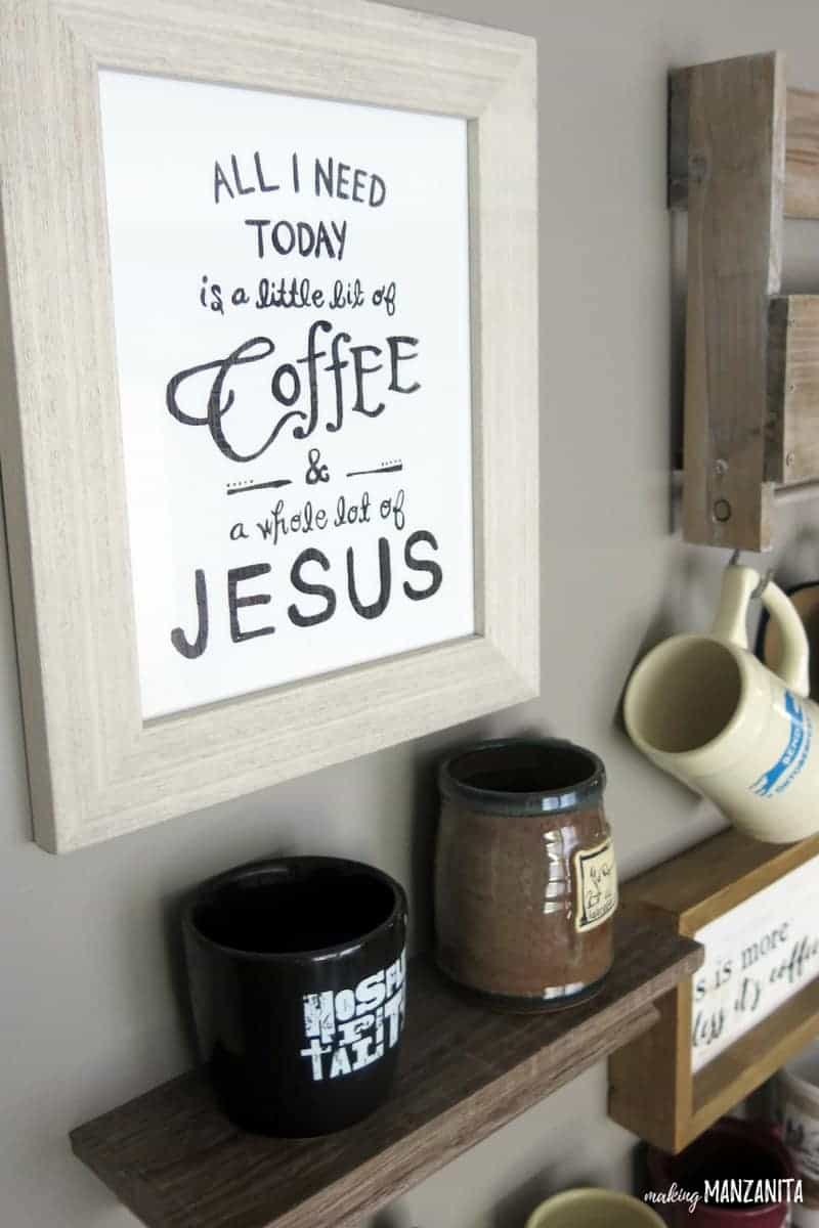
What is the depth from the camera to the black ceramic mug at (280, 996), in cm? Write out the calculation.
Edges: (294, 855), (294, 1137)
True span across the line of sight ≈ 12.2 cm
Span in the image = 1137 - 855 = 282 px
Focal length ≈ 1220 px
Depth = focal length × true span / span in the image = 1220 × 12.2 / 282 = 52.8 cm
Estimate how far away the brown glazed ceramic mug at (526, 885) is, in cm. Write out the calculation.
Edges: (524, 735), (524, 1002)
True span across the line of sight ≈ 13.7 cm
Span in the image = 1002 - 735 = 267 px
Depth = focal length × true span / span in the image = 1220 × 13.7 / 267 = 62.6 cm
